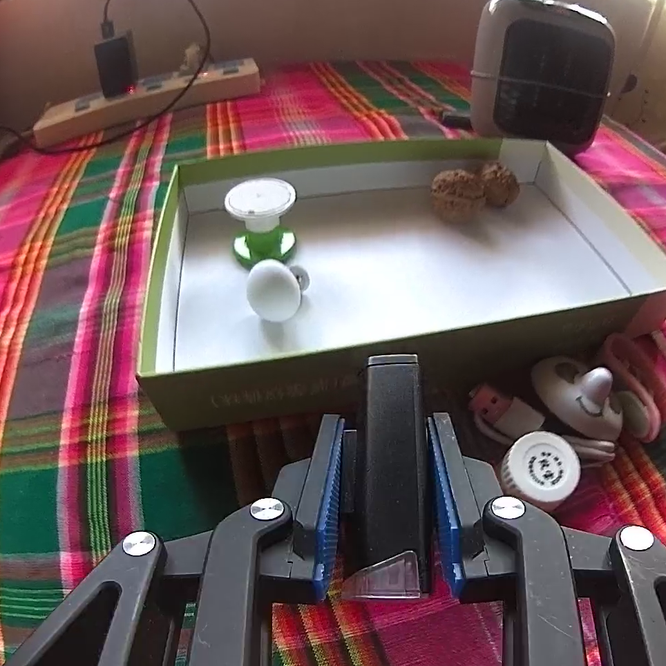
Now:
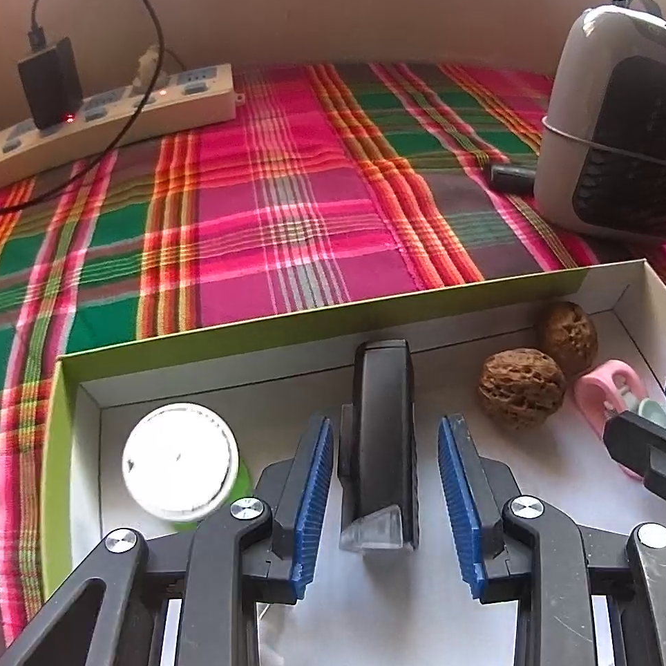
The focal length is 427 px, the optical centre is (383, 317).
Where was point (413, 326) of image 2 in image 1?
[385, 163]
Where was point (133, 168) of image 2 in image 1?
[187, 119]
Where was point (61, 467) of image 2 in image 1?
[169, 215]
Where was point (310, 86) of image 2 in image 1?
[312, 75]
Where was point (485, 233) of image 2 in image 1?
hidden
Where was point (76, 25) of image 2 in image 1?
[136, 23]
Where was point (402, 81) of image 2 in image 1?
[381, 72]
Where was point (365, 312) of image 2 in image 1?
[356, 149]
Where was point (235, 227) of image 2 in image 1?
[270, 141]
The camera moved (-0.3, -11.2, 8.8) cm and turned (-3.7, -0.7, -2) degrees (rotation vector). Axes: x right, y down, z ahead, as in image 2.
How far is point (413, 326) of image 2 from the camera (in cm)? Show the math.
Match in image 1: (385, 163)
Lens distortion: too large to triangulate
Depth ~ 15.1 cm
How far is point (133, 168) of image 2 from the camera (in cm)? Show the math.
Match in image 1: (187, 119)
Lens distortion: too large to triangulate
Depth ~ 23.8 cm
